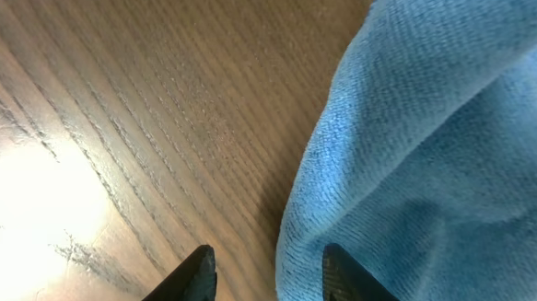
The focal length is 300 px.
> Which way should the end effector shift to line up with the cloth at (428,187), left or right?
I'd say right.
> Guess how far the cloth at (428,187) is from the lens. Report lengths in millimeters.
Looks like 137 millimeters.
